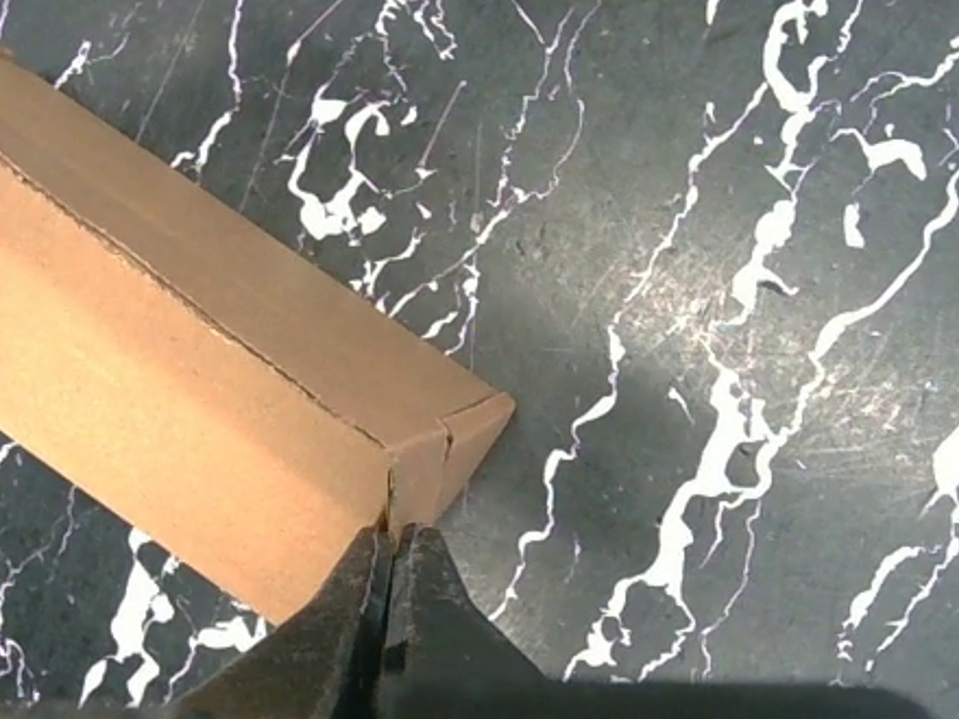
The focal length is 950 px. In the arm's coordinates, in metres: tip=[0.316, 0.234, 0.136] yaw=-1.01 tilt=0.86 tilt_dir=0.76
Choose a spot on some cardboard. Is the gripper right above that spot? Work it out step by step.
Cardboard: at (188, 371)
Where the gripper would land: (503, 484)
Error right in the image ≈ -0.047 m
Error up in the image ≈ 0.029 m
Image right, in the arm's axes = (cos(yaw), sin(yaw)) = (cos(-1.01), sin(-1.01)) = (0.532, -0.847)
Image up, in the arm's axes = (-sin(yaw), cos(yaw)) = (0.847, 0.532)
Move = error right * image right + error up * image up = -0.047 * (0.532, -0.847) + 0.029 * (0.847, 0.532) = (0.000, 0.055) m
Target = tip + move = (0.316, 0.234) + (0.000, 0.055) = (0.316, 0.289) m
Distance to move = sqrt(0.000^2 + 0.055^2) = 0.055 m
Lined up (within 0.02 m)? 0.055 >= 0.02, so no
